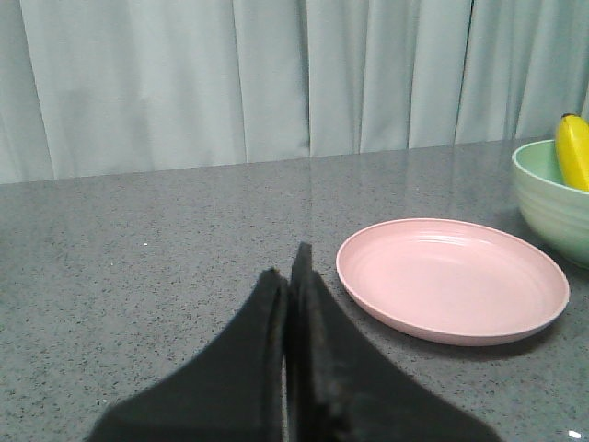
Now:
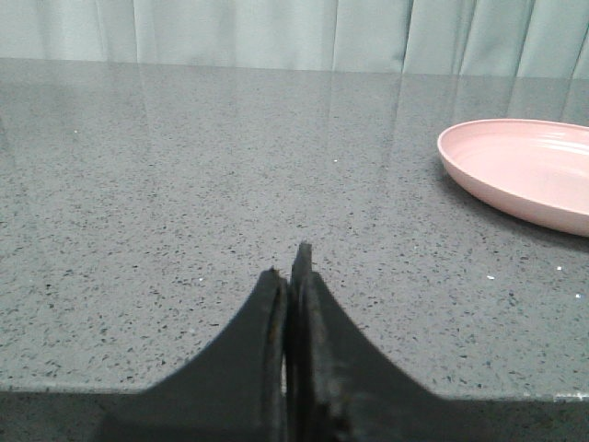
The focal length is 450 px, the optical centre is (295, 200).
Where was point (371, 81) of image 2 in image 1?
[283, 171]
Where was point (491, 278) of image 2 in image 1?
hidden
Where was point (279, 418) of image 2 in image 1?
on the gripper
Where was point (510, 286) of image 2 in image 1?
hidden
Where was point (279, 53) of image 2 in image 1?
[195, 152]
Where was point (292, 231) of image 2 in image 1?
hidden
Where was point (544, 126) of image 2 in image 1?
[425, 222]
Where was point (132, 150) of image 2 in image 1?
[59, 303]
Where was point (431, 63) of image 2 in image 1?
[334, 144]
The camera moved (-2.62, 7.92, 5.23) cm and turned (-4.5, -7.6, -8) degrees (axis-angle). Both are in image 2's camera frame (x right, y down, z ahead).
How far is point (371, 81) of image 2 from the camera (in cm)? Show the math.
Same point in image 1: (283, 171)
Lens distortion: small
With the camera's turn undone = (283, 171) rotated by (4.5, 7.6, 8) degrees = (350, 138)
Disparity in y = 138 - 81 = 57 px
Pixels from centre = 138 - 200 = -62 px
Depth = (focal length * move down - pixels from centre * move ahead) / disparity = (450 * 7.92 - (-62) * 5.23) / 57 = (3564 - (-324.26)) / 57 = 3888.26 / 57 = 68.2 cm
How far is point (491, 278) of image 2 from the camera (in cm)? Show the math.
Same point in image 1: hidden, so can't triangulate
Depth ≈ 25.1 cm
